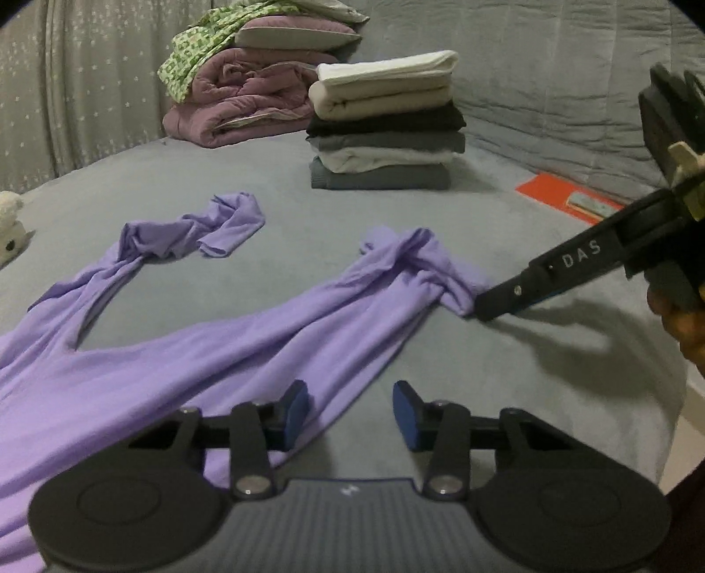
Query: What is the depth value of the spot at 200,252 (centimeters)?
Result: Approx. 29.2cm
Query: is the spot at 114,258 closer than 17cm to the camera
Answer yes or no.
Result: No
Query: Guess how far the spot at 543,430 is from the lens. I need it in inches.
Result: Approx. 3.0in
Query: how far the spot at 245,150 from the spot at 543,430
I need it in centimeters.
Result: Approx. 79.7cm
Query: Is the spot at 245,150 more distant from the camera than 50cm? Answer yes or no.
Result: Yes
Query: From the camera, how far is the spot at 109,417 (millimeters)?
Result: Approx. 138mm
